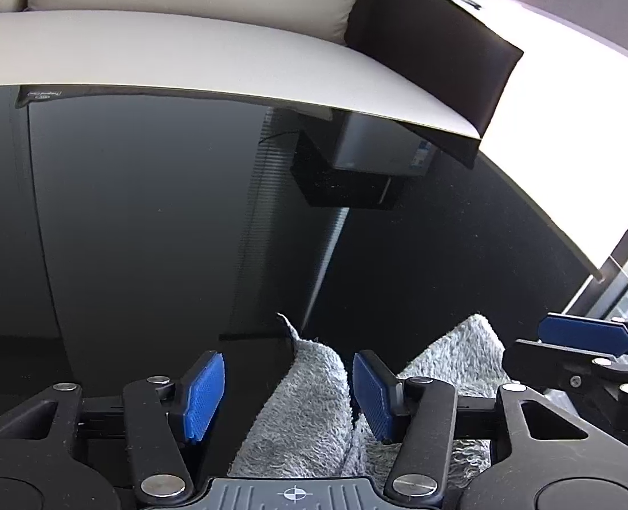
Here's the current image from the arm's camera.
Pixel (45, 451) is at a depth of 60 mm.
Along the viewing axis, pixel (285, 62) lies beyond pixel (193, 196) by 465 mm.
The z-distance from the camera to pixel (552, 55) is 1183 mm.
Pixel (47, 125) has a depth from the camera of 295 mm.
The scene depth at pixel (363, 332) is 221 mm.
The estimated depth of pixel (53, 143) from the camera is 277 mm.
